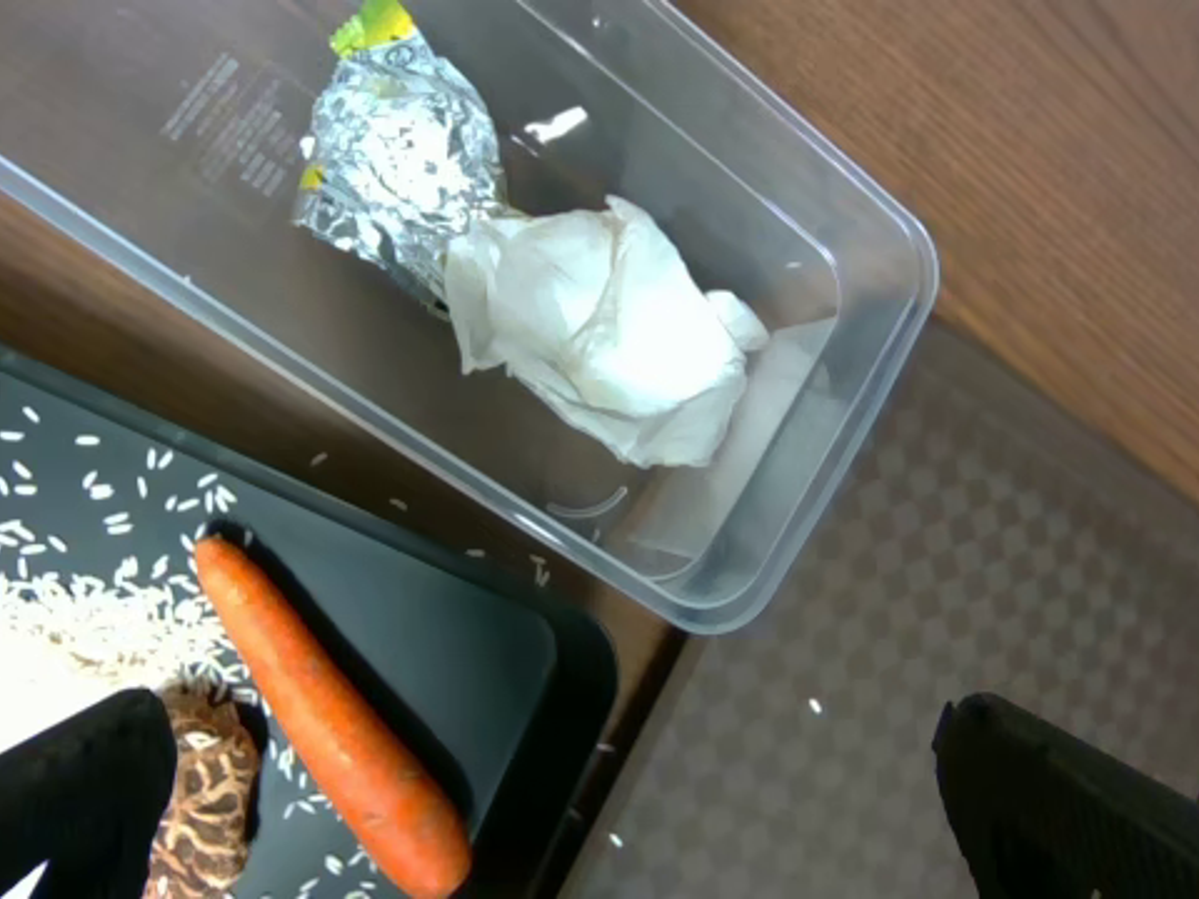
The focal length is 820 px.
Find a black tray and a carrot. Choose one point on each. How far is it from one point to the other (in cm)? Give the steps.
Black tray: at (403, 598), depth ≈ 28.1 cm
Carrot: at (398, 812), depth ≈ 25.2 cm
Difference in the image plane ≈ 6.2 cm
Depth difference = 28.1 - 25.2 = 2.9 cm
Distance = sqrt(difference in the image plane^2 + depth difference^2) = sqrt(6.2^2 + 2.9^2) = 6.8 cm
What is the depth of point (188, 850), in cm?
25.3
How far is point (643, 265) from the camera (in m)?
0.273
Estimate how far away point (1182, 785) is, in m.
0.369
